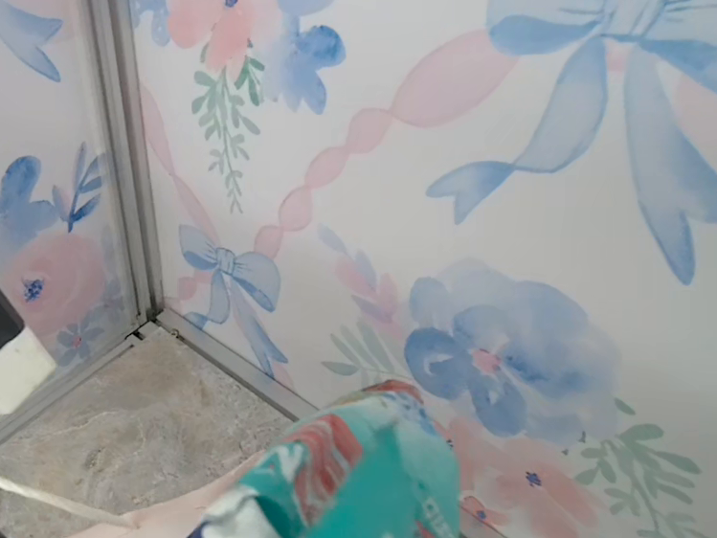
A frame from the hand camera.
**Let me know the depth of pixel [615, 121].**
17.0 inches

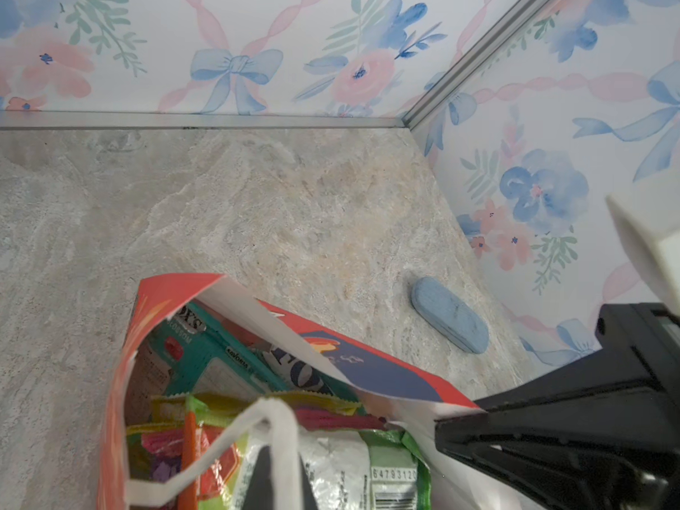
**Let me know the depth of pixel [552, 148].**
30.2 inches

